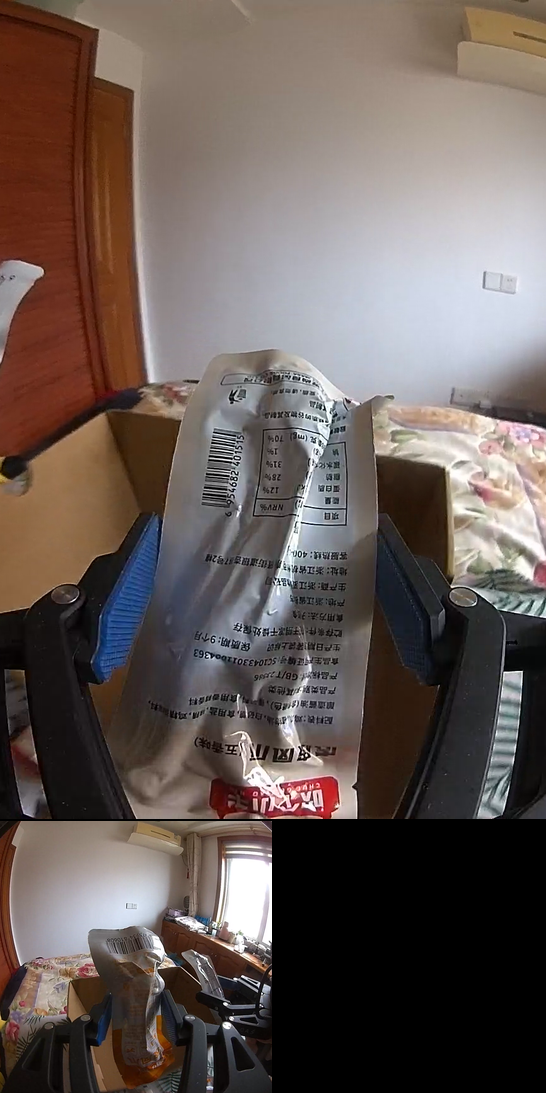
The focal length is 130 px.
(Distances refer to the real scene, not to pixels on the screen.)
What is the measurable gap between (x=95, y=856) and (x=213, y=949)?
1935 mm

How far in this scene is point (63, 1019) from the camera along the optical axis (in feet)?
0.93

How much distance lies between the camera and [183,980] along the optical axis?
1.144 feet

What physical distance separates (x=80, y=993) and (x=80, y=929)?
167.8 centimetres

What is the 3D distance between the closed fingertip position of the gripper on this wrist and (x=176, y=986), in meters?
0.28

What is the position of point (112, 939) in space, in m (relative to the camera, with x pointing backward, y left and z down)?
(-0.106, 0.020, -0.015)

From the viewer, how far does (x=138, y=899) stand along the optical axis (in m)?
1.84

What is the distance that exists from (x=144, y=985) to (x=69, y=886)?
6.116ft

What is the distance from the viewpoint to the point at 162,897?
1947 mm

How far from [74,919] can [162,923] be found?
1.43m

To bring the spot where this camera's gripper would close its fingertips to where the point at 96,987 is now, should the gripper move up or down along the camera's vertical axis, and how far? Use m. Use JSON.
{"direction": "down", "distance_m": 0.033}

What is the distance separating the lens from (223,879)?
128.0 centimetres

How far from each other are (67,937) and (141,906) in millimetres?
1216

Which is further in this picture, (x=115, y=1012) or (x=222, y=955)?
(x=222, y=955)

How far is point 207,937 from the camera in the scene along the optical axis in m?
1.36

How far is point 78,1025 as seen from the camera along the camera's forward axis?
64mm

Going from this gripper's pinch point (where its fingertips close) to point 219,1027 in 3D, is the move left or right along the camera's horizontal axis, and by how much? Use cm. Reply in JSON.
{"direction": "right", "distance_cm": 5.1}

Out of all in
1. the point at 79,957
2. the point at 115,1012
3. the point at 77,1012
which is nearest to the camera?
the point at 115,1012

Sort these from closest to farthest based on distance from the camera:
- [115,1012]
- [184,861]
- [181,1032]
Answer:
[181,1032], [115,1012], [184,861]

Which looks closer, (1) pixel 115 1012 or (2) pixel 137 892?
(1) pixel 115 1012

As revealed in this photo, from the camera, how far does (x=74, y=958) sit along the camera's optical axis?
109.0 centimetres

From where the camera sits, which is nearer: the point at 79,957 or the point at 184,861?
the point at 79,957

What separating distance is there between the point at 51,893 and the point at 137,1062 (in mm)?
1949

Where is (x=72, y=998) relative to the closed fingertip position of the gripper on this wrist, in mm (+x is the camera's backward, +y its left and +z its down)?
(-100, 132, 45)

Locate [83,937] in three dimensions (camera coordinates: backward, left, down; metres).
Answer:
(-1.804, 0.793, -0.289)

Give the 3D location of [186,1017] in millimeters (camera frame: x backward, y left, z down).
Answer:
(-71, -32, 38)

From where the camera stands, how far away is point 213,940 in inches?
50.41
